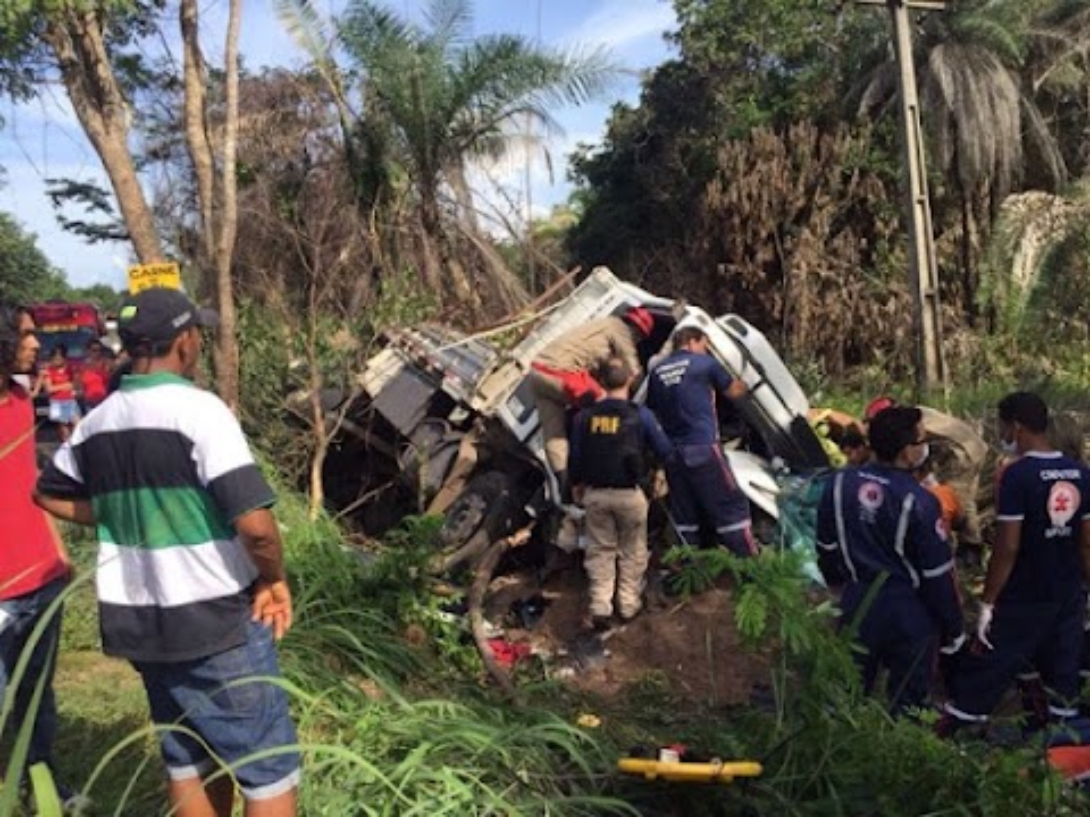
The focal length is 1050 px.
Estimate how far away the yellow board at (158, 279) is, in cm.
559.0
